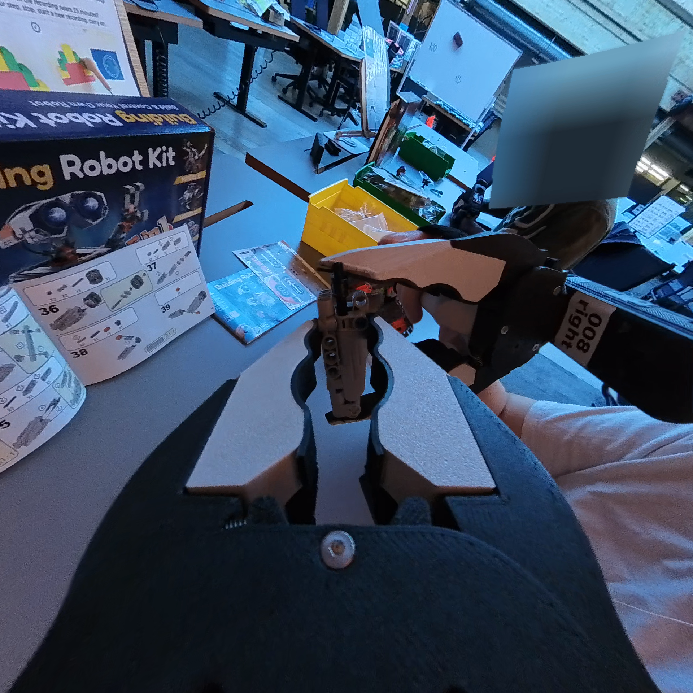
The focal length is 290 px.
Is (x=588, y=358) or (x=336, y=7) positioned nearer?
(x=588, y=358)

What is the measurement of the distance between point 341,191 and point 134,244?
56.0 centimetres

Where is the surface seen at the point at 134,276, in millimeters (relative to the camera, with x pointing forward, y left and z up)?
(315, 230, 76)

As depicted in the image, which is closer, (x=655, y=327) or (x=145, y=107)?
(x=655, y=327)

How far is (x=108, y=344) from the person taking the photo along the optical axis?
1.012ft

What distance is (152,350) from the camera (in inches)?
14.08

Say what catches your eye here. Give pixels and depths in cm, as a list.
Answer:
- black axle (339, 285): 12.9 cm
- yellow bin (337, 225): 59.9 cm
- dark blue kit box (94, 180): 23.8 cm
- booklet (258, 300): 49.4 cm
- grey table (112, 431): 30.0 cm

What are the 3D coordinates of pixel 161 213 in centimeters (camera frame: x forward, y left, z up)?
(31.8, 20.3, 14.5)

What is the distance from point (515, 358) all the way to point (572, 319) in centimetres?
3.9

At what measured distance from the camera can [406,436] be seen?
7.5cm

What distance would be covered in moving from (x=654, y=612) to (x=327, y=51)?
5.423 metres

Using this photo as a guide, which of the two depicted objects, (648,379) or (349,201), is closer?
(648,379)

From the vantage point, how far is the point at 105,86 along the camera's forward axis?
31.0cm

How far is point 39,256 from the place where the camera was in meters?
0.239

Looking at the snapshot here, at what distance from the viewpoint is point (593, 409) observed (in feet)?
1.151

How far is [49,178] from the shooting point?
213 millimetres

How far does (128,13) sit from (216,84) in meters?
2.095

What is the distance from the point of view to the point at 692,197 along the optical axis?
458.0 cm
